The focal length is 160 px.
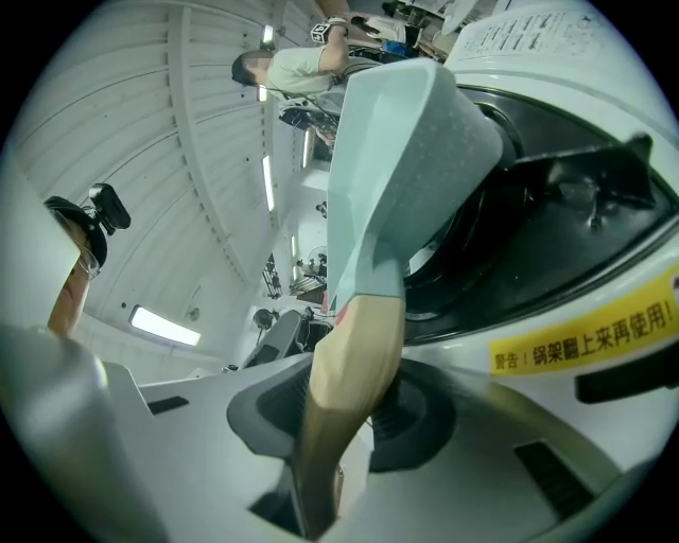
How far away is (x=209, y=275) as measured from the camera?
252.7 cm

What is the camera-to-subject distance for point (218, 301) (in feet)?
9.573

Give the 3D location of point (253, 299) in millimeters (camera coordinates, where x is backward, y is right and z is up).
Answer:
(-3944, -2388, -760)

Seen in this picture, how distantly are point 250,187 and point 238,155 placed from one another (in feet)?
2.917

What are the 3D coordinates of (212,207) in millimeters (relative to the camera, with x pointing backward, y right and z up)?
(-1998, -2017, 1002)

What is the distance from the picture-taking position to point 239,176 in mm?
2627

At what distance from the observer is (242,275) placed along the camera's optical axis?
371.8cm

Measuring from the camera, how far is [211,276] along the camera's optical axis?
259.5 centimetres

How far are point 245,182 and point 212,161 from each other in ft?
3.738

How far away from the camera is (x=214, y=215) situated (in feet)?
7.005

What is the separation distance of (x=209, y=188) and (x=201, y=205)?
357 millimetres

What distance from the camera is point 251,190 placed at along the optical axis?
3.262 meters

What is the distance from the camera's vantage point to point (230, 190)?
251.8 centimetres

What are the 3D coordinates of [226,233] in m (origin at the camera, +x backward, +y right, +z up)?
(-2.535, -2.125, 0.693)

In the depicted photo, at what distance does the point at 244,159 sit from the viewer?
8.459 feet

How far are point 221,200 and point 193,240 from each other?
0.887 meters
